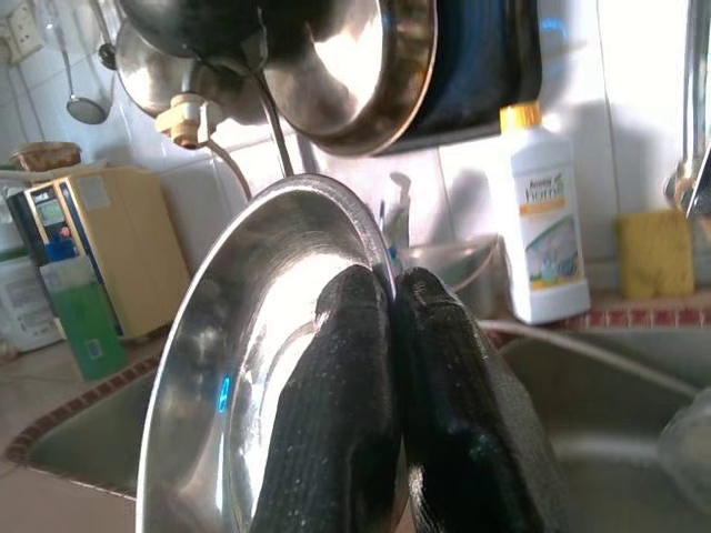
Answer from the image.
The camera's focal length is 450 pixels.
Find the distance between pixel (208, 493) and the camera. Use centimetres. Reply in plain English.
The estimated depth of pixel (208, 493) from the camera is 18.5 cm.
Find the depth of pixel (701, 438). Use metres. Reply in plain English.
From the lens, pixel (701, 438) is about 0.358 m away.
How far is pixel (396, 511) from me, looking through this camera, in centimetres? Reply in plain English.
The estimated depth of pixel (396, 511) from the camera is 6.4 cm.
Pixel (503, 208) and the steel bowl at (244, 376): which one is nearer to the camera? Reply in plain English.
Between pixel (503, 208) and the steel bowl at (244, 376), the one closer to the camera is the steel bowl at (244, 376).
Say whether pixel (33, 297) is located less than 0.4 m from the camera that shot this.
No.
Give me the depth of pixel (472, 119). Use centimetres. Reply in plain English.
The camera sees pixel (472, 119) at a depth of 49.5 cm.
